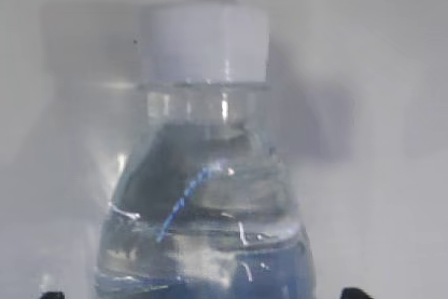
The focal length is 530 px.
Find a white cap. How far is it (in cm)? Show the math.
Position in the image: (194, 42)
Opposite edges: (139, 42), (267, 42)
Apparent size = 267 − 139 = 128 px
Actual size ≈ 3.8 cm
Depth = focal length × actual size / apparent size = 530 × 3.8 / 128 = 15.7 cm
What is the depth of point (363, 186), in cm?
16.9
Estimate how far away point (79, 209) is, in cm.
17.1
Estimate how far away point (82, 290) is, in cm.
17.7
